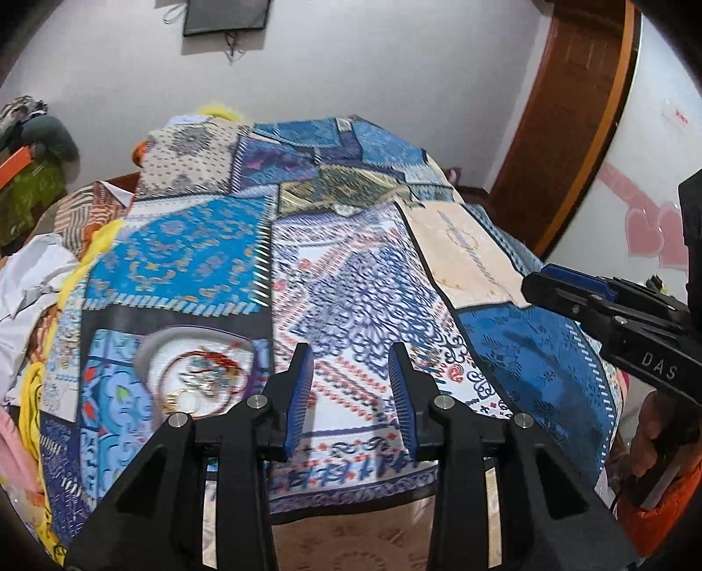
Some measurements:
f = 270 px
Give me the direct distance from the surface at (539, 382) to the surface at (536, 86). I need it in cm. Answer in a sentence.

I get 226.0 centimeters.

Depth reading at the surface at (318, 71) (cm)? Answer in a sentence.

The depth is 106.0 centimeters.

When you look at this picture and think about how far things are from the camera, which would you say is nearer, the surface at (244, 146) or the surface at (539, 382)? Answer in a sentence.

That's the surface at (539, 382).

